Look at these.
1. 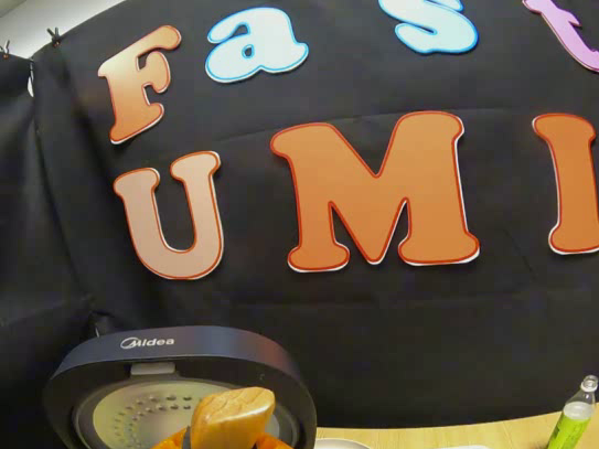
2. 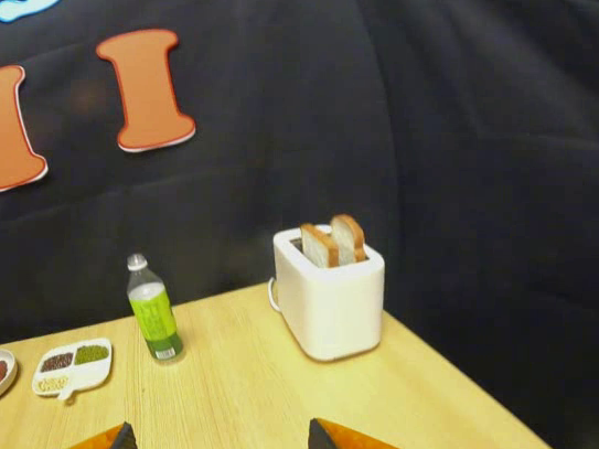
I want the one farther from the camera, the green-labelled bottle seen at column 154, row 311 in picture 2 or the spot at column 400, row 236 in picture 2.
the spot at column 400, row 236 in picture 2
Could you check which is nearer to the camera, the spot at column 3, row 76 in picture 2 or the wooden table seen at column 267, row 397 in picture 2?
the wooden table seen at column 267, row 397 in picture 2
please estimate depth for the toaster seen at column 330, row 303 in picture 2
445 mm
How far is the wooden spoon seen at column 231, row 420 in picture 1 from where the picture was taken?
99 mm
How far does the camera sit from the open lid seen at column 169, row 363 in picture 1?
191 mm
